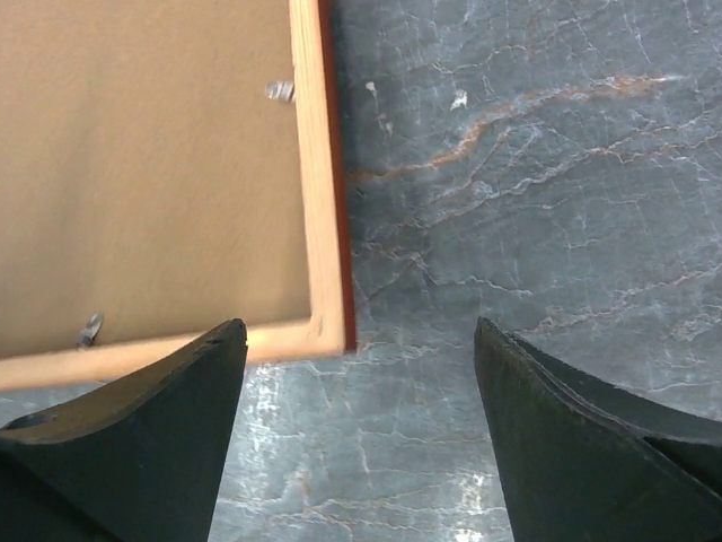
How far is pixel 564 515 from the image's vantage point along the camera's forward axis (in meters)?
0.083

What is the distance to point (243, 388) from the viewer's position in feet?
0.892

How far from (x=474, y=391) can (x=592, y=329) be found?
6.4cm

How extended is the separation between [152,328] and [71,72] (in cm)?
16.7

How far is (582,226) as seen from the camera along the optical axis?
9.16 inches

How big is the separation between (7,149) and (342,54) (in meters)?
0.211

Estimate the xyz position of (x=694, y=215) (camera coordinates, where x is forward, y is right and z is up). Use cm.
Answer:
(22.1, 15.3, 2.6)

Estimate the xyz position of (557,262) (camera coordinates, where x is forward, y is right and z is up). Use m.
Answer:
(0.235, 0.095, 0.004)

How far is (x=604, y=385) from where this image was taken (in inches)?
3.57

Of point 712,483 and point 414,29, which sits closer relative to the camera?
point 712,483

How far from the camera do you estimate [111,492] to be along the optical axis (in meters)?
0.071

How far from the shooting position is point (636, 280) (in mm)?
226

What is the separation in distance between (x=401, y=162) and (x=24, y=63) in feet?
0.801

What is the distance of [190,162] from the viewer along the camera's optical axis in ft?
0.870

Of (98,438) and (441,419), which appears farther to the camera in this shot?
(441,419)

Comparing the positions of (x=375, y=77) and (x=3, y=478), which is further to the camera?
(x=375, y=77)

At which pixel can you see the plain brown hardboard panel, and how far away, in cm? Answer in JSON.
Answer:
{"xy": [89, 169], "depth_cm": 27.9}

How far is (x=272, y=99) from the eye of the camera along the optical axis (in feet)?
0.846
